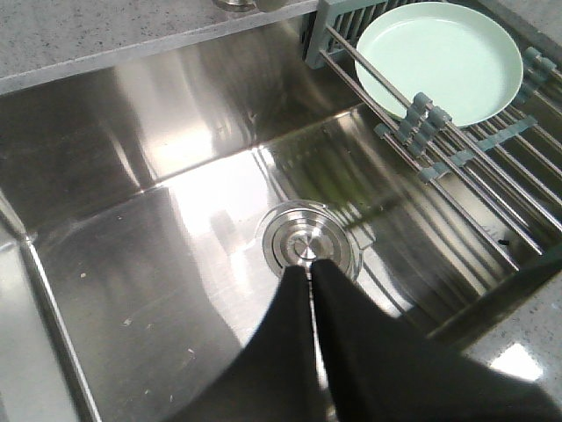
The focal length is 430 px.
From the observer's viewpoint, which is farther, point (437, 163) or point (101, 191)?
point (101, 191)

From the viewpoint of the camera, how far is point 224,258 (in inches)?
18.96

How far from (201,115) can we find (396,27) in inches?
9.93

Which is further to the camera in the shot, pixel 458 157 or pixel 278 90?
pixel 278 90

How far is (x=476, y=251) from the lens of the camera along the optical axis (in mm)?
535

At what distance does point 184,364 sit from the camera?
1.401ft

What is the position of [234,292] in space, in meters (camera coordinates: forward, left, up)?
(0.465, 0.041, -0.107)

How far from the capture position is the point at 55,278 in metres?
0.447

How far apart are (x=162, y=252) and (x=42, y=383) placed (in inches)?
6.33

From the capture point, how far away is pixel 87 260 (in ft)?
1.510

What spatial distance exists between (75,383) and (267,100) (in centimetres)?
35.3

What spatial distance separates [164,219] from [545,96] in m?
0.446

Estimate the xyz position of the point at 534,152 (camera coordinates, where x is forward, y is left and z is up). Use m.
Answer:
(0.474, -0.283, 0.043)

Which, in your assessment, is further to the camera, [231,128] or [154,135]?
[231,128]

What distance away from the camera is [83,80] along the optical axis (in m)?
0.367

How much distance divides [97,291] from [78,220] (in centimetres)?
8.9

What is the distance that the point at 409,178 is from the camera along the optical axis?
583 millimetres

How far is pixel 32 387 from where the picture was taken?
39.8 cm

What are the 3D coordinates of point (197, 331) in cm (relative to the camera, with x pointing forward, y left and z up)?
(44.0, 7.6, -14.0)

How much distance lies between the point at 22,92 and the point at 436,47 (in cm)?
43.2

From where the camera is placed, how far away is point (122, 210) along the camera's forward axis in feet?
1.645
